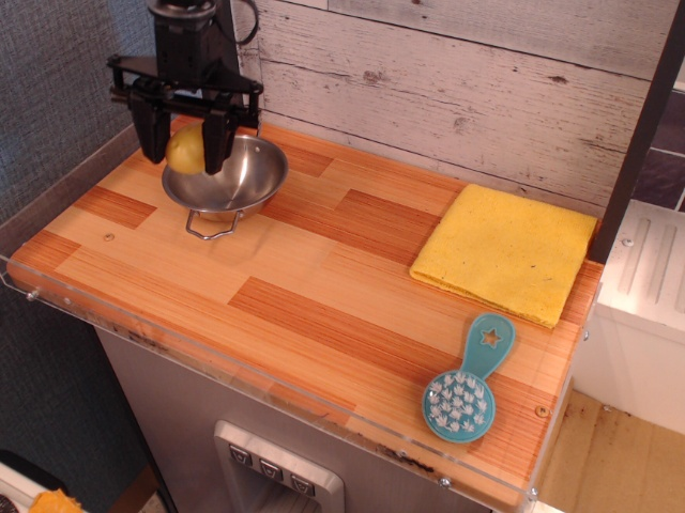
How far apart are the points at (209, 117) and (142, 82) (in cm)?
5.1
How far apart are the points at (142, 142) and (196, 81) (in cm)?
6.3
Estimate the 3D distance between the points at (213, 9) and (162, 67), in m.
0.050
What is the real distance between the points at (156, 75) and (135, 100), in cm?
2.3
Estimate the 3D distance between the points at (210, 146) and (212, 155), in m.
0.007
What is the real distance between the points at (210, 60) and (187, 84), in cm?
2.4
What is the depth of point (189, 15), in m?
0.375
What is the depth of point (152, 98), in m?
0.424
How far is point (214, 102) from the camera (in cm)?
43.1
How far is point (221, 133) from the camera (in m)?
0.424
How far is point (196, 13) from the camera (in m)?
0.379
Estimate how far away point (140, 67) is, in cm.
41.6
